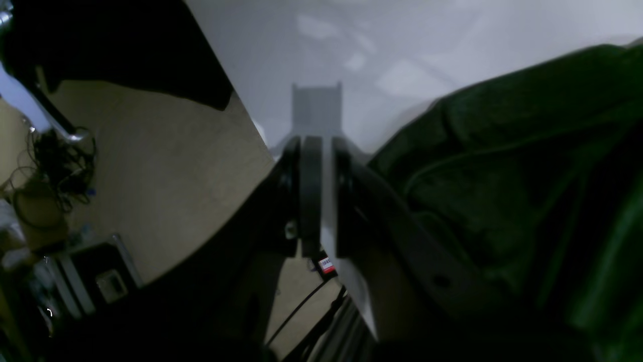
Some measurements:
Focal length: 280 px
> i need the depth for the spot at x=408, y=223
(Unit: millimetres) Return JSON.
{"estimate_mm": 69}
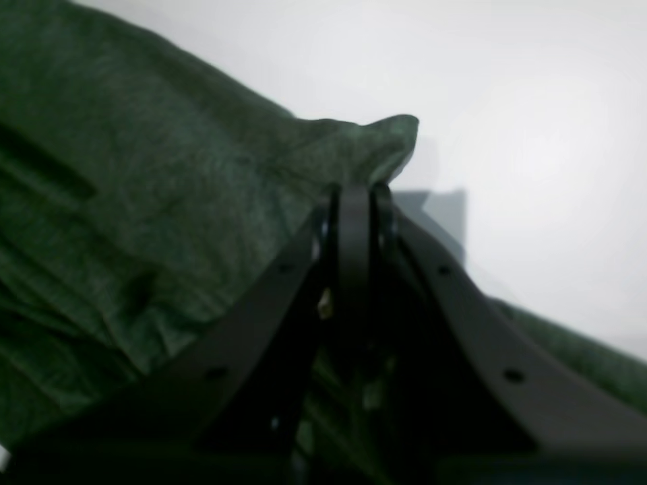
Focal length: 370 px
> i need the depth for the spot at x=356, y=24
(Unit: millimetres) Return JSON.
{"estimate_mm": 117}
